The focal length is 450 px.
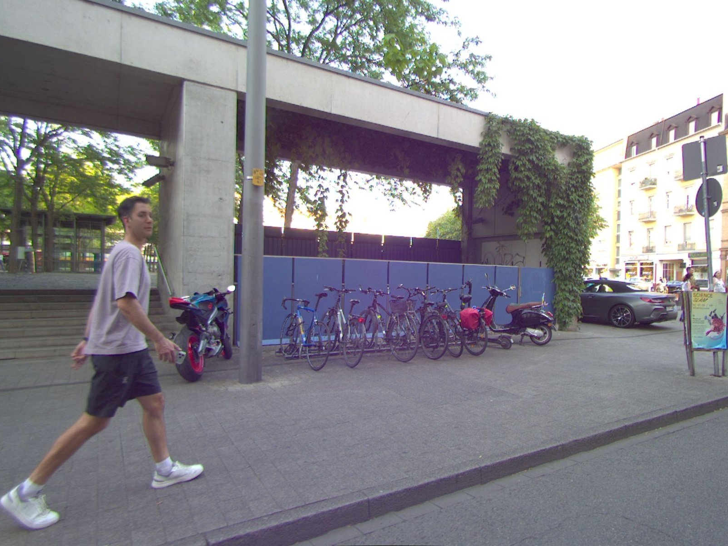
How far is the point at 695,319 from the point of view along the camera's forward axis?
6613mm

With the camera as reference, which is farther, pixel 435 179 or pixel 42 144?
pixel 42 144

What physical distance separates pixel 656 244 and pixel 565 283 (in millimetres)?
51562

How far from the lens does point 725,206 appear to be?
43.2m

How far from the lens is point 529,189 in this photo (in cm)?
1077

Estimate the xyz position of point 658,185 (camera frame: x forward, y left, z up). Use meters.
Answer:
(52.74, -36.10, 10.30)

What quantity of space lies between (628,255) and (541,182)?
5650 cm

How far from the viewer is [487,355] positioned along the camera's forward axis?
7.54 meters

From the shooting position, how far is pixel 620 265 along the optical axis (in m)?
59.6

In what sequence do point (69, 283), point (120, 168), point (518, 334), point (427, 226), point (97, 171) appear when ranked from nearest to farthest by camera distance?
1. point (69, 283)
2. point (518, 334)
3. point (120, 168)
4. point (97, 171)
5. point (427, 226)

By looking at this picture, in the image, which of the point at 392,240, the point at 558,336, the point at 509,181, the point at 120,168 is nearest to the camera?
the point at 558,336

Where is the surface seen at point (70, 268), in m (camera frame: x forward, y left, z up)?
(2.67, 1.67, 0.02)

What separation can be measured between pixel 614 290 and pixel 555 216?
144 inches

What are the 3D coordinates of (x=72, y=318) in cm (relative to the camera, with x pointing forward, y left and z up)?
(270, 167, -25)

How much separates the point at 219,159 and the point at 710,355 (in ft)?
31.5

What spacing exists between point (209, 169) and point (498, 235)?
941cm

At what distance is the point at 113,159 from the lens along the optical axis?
23321mm

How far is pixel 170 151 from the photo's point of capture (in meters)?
7.95

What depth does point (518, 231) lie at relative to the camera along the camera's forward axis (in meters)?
11.2

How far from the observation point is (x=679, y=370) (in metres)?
6.62

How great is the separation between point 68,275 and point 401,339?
513 centimetres

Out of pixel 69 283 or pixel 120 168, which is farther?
pixel 120 168
